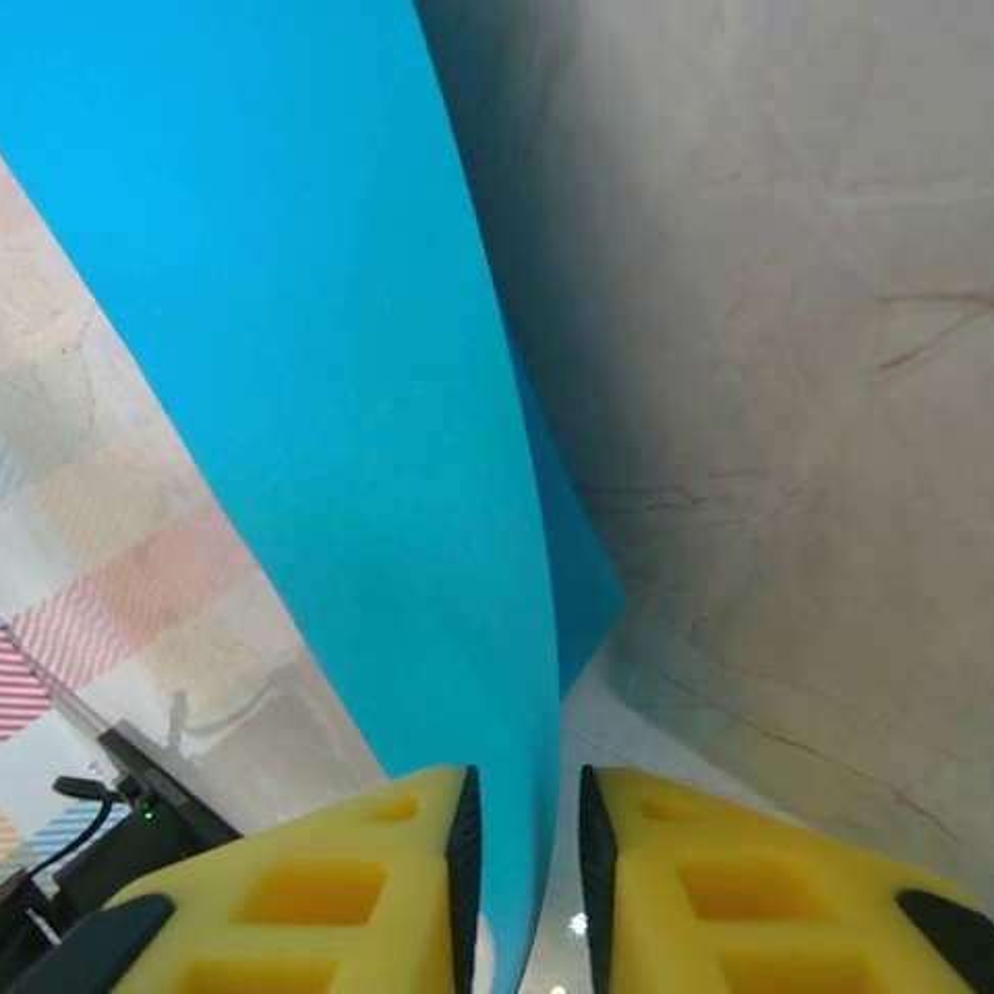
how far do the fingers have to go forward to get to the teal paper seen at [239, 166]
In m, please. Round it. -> 0.03 m along the approach axis.
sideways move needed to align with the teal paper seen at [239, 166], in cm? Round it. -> For the teal paper seen at [239, 166]: 3 cm to the left.
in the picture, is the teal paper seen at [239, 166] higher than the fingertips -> Yes.
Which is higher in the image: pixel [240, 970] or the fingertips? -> The fingertips are higher in the image.
